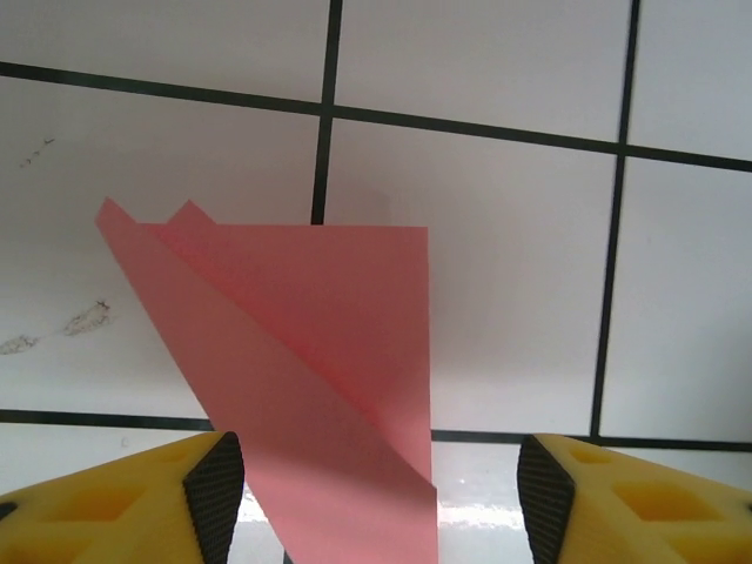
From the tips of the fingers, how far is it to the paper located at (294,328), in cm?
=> roughly 6.0cm
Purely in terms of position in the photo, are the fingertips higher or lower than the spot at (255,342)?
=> lower
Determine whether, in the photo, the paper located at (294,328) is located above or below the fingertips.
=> above
